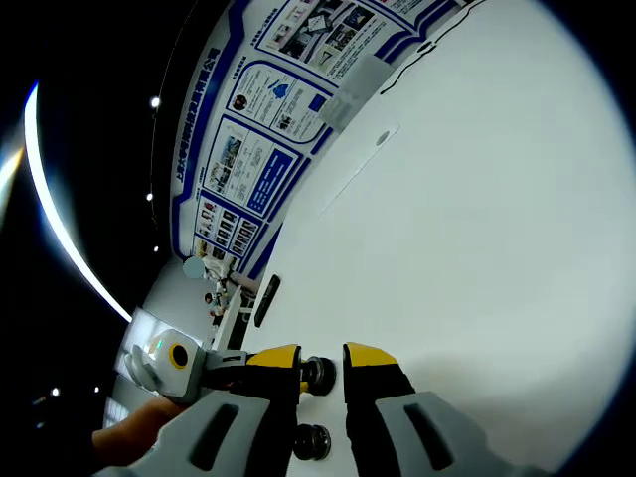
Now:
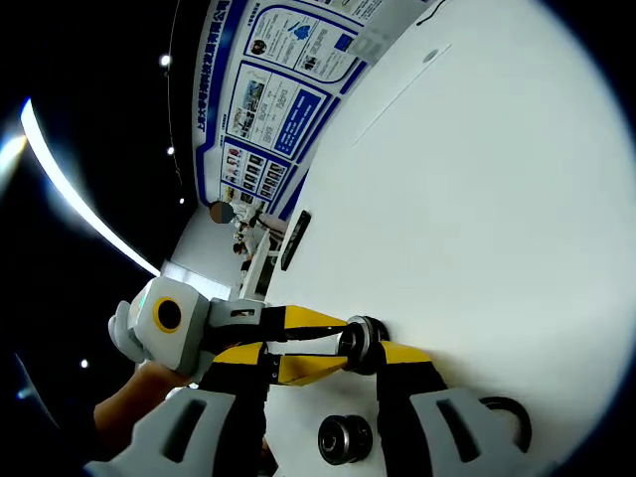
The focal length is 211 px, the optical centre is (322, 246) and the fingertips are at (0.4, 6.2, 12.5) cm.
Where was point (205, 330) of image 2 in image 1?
[202, 371]
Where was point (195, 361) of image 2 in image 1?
[196, 392]
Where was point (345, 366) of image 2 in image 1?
[307, 389]
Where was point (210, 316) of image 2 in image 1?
[206, 361]
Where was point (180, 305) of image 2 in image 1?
[186, 350]
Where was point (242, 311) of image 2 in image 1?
[231, 358]
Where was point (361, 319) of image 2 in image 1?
[315, 358]
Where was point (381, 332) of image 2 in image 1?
[330, 368]
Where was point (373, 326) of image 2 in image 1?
[323, 363]
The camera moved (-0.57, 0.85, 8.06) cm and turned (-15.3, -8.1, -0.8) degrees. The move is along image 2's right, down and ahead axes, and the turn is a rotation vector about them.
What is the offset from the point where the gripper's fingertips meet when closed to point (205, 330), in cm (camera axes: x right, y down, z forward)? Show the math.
Match in image 1: (202, 371)
Lens distortion: too large to triangulate
Depth by eye ≈ 15.1 cm
Right of the camera ≈ -10.1 cm
Down from the camera ≈ 7.2 cm
From the fingertips = (right, down, depth) - fingertips = (-10.1, 7.2, 15.1) - (0.4, 6.2, 12.5) = (-10.5, 1.0, 2.6) cm
Between the fingers? no
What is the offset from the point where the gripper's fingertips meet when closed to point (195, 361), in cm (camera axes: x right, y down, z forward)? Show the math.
Match in image 1: (196, 392)
Lens distortion: too large to triangulate
Depth by eye ≈ 13.4 cm
Right of the camera ≈ -10.7 cm
Down from the camera ≈ 9.7 cm
From the fingertips = (right, down, depth) - fingertips = (-10.7, 9.7, 13.4) - (0.4, 6.2, 12.5) = (-11.1, 3.5, 0.9) cm
Between the fingers? no
